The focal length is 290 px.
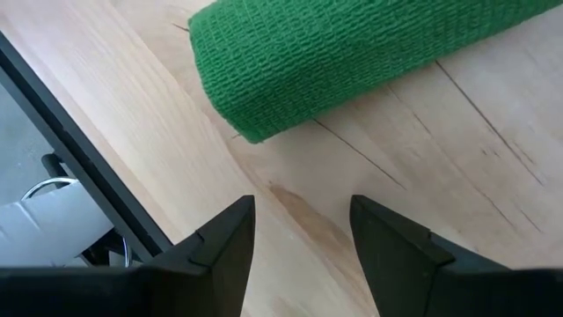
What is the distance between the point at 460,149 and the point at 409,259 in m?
0.050

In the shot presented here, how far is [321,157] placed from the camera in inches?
4.39

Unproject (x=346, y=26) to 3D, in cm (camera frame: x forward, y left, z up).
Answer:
(6.7, -1.6, 3.1)

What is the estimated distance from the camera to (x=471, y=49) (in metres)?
0.095

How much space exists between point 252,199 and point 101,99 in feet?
0.304

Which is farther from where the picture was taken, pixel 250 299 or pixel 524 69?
pixel 250 299

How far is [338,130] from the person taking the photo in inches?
4.28

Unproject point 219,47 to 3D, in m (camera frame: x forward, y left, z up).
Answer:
(0.073, 0.015, 0.029)

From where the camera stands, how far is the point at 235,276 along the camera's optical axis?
74mm

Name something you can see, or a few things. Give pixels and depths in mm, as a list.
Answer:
- rolled green bandage (352, 53): 70 mm

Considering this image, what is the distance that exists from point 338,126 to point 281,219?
44 mm

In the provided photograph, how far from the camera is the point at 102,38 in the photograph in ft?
0.421

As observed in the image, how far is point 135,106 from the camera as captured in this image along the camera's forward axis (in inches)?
5.06

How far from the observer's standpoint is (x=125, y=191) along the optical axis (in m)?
0.135

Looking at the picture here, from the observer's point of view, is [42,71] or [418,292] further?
[42,71]

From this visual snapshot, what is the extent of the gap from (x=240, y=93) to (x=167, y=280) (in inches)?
1.92

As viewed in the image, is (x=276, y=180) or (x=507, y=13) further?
(x=276, y=180)

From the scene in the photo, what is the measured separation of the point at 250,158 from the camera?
118 mm
